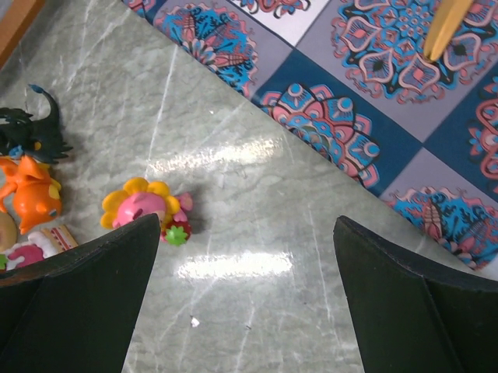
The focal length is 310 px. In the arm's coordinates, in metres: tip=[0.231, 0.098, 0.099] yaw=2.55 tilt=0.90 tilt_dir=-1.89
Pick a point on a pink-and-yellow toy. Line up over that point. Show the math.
Pink-and-yellow toy: at (141, 197)
Spot straight below the gripper: (288, 206)
Error right in the image ~ -0.097 m
Error up in the image ~ 0.007 m
Image right, in the arm's axes = (cos(yaw), sin(yaw)) = (cos(2.55), sin(2.55)) = (-0.830, 0.558)
Image up, in the arm's axes = (-sin(yaw), cos(yaw)) = (-0.558, -0.830)
Move = error right * image right + error up * image up = -0.097 * (-0.830, 0.558) + 0.007 * (-0.558, -0.830) = (0.077, -0.060) m
New position = tip + move = (0.231, 0.098) + (0.077, -0.060) = (0.308, 0.038) m
Length of the move = sqrt(0.077**2 + (-0.060)**2) = 0.098 m
Lined up before moving (within 0.02 m)? 0.098 >= 0.02, so no
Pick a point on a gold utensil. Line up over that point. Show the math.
Gold utensil: at (450, 15)
Spot straight below the gripper: (288, 206)
Error right in the image ~ 0.108 m
Error up in the image ~ 0.127 m
Image right, in the arm's axes = (cos(yaw), sin(yaw)) = (cos(2.55), sin(2.55)) = (-0.830, 0.558)
Image up, in the arm's axes = (-sin(yaw), cos(yaw)) = (-0.558, -0.830)
Move = error right * image right + error up * image up = 0.108 * (-0.830, 0.558) + 0.127 * (-0.558, -0.830) = (-0.161, -0.045) m
New position = tip + move = (0.231, 0.098) + (-0.161, -0.045) = (0.070, 0.053) m
Length of the move = sqrt((-0.161)**2 + (-0.045)**2) = 0.167 m
Lined up before moving (within 0.02 m)? 0.167 >= 0.02, so no
